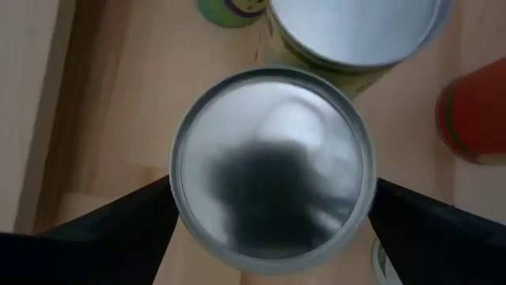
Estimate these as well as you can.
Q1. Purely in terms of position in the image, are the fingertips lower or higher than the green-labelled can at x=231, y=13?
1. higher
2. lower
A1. 2.

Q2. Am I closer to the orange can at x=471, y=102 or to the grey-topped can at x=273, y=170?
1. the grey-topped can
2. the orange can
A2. 1.

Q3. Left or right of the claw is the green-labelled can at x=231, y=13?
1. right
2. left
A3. 2.

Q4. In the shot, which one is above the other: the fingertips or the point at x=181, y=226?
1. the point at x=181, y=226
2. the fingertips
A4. 2.

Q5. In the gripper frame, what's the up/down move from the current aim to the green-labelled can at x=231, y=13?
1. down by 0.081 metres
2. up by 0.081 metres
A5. 2.

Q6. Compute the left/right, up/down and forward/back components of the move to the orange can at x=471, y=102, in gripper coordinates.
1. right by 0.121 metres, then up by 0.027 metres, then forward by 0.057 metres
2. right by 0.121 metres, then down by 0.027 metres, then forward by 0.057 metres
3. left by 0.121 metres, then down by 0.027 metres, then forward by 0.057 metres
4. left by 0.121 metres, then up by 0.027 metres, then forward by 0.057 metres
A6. 1.

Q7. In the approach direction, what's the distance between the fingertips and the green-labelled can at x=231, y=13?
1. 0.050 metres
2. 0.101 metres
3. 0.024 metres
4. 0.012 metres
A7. 2.

